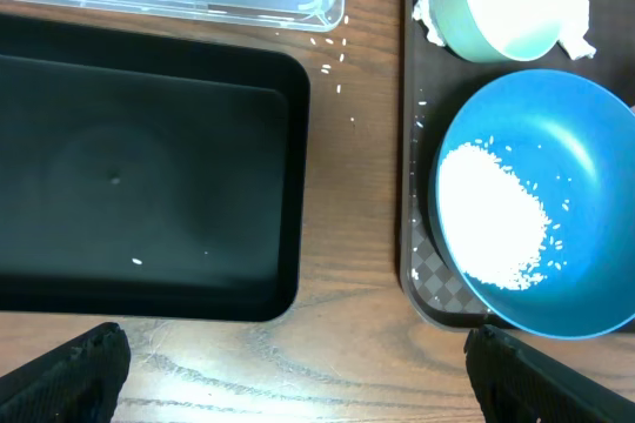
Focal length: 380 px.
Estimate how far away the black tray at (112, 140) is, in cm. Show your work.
Physical span ≈ 18.9 cm
Edges: (102, 313), (114, 30)
Span in the image = √((114 - 102)² + (313 - 30)²) = 283 px
Depth = focal length · physical span / span in the image = 380 · 18.9 / 283 = 25.4 cm
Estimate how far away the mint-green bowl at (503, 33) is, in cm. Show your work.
Physical span ≈ 9.7 cm
Edges: (440, 31), (560, 31)
Span in the image = 560 - 440 = 120 px
Depth = focal length · physical span / span in the image = 380 · 9.7 / 120 = 30.7 cm
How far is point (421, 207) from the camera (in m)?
0.31
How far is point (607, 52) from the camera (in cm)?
36.0
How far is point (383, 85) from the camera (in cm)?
32.0
